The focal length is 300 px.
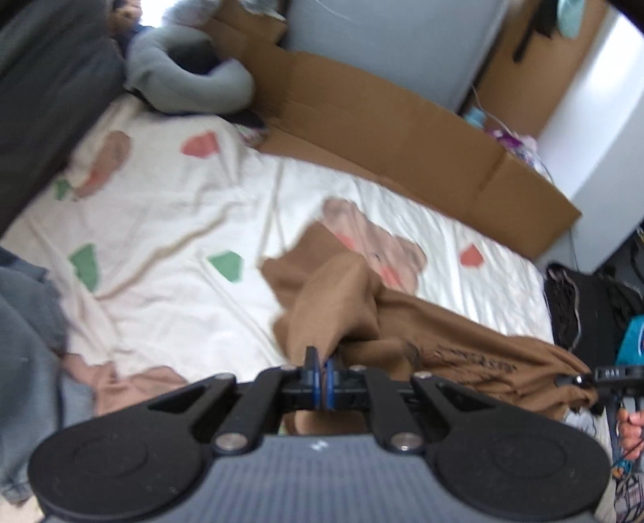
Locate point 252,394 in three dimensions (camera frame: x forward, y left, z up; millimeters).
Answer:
(82, 20, -33)

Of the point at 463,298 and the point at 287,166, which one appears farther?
the point at 287,166

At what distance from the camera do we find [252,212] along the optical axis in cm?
43.7

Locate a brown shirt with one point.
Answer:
[463, 338]

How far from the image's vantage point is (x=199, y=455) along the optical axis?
5.1cm

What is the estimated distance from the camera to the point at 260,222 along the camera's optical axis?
1.417 feet

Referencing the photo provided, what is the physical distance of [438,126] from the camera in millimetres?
528

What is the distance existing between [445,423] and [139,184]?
1.619 ft

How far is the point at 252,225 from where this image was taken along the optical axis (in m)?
0.426

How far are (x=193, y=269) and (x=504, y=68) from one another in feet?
3.042

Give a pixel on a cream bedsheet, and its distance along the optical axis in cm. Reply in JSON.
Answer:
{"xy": [169, 209], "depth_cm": 38.9}

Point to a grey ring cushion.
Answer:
[189, 77]

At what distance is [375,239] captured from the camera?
486 millimetres

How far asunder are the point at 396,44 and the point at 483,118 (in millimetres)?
271

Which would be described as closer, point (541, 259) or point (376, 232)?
point (376, 232)

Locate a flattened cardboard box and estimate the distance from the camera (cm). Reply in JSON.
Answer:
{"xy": [403, 133], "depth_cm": 57.2}

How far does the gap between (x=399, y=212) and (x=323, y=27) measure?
0.457 metres

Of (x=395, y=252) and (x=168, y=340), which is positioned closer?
(x=168, y=340)

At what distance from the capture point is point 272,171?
1.663 ft

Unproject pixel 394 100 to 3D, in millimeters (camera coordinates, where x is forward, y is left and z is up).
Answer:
(531, -157, 384)

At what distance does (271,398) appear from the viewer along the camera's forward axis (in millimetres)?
80
